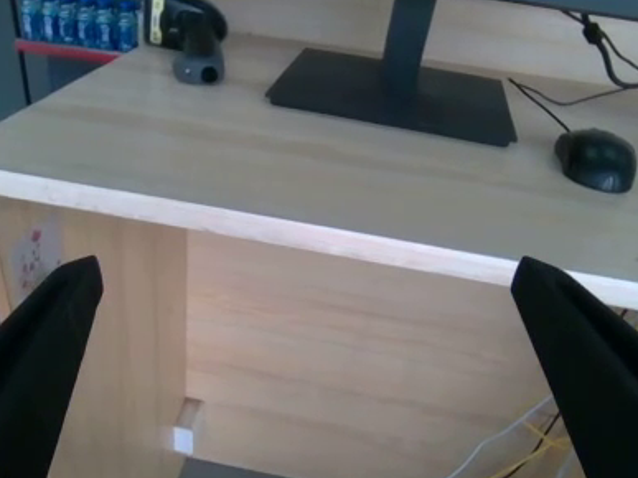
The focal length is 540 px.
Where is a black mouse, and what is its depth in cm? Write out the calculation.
Position in the image: (595, 154)
Edge pixels: (556, 147), (635, 171)
Apparent size = sqrt((635 - 556)**2 + (171 - 147)**2) = 83 px
Physical size ~ 6.5 cm
Depth = focal length * physical size / apparent size = 540 * 6.5 / 83 = 42.3 cm
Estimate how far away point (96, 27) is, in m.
1.322
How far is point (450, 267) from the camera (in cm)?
32.3
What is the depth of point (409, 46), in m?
0.544
